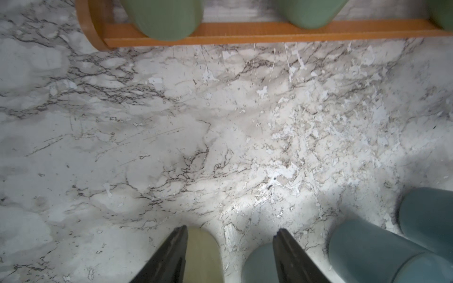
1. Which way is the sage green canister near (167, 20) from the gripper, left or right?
Left, that's it.
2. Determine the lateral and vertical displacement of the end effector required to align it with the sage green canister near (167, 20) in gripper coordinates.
Move the gripper 0.050 m to the left and 0.114 m up.
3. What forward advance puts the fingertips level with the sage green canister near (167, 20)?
Around 0.098 m to go.
